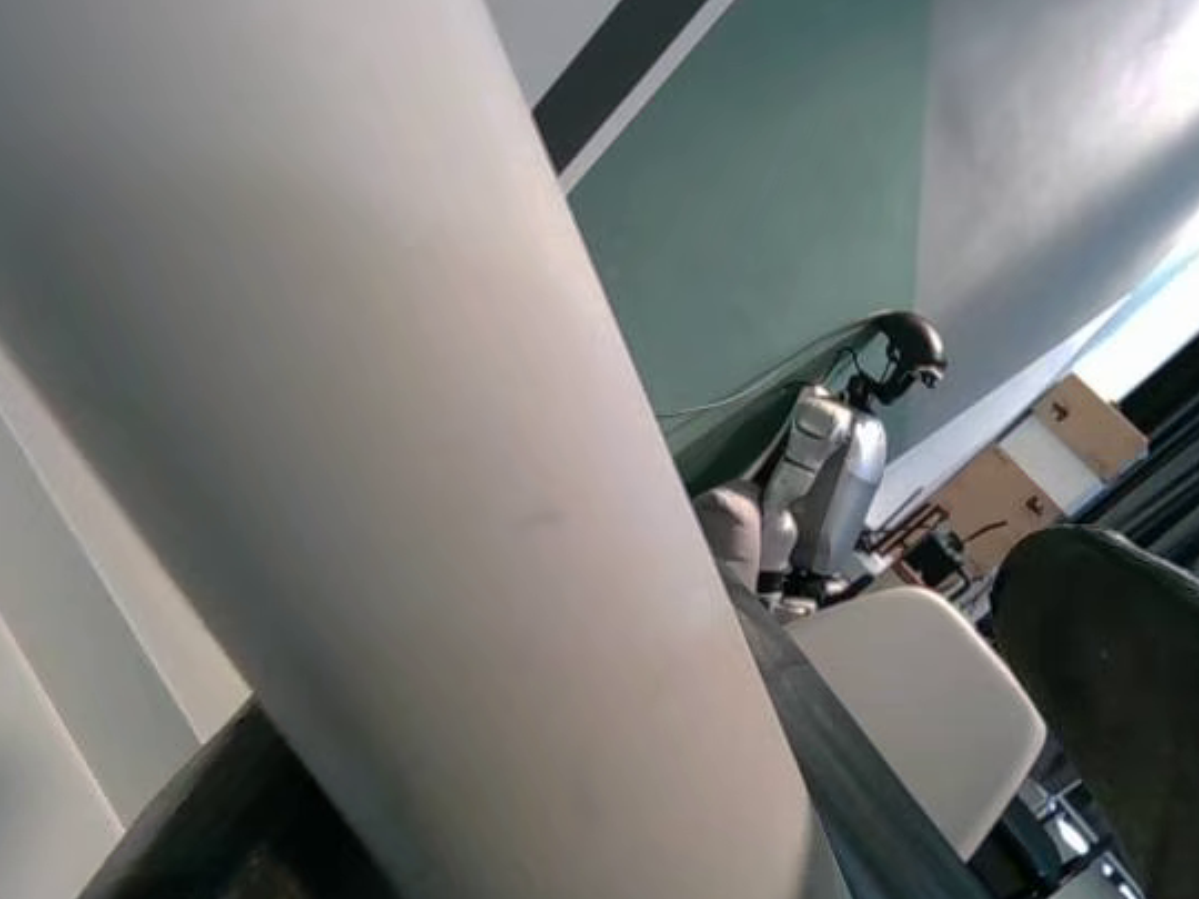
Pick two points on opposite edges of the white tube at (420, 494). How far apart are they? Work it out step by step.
Physical size ≈ 3.2 cm
Endpoints: (187, 591), (644, 402)
Size in the image = √((644 - 187)² + (591 - 402)²) = 495 px
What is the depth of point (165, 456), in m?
0.052
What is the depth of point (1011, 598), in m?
0.098
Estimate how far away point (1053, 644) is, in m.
0.089
